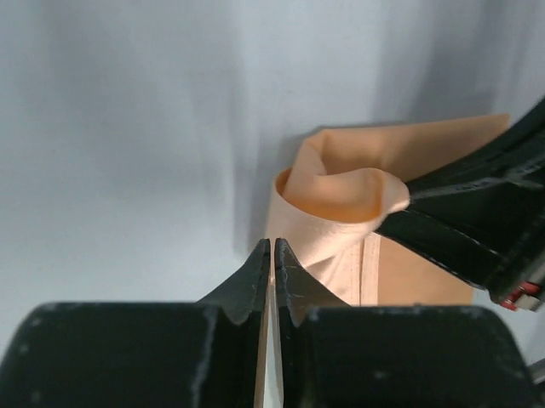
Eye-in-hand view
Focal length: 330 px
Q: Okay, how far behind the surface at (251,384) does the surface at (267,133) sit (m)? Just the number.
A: 0.111
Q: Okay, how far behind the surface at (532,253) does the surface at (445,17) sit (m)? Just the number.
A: 0.031
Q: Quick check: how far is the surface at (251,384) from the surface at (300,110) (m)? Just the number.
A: 0.143
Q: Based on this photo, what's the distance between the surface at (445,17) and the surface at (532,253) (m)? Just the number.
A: 0.136
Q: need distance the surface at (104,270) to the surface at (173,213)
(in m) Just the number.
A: 0.047
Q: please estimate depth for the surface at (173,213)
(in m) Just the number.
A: 0.175
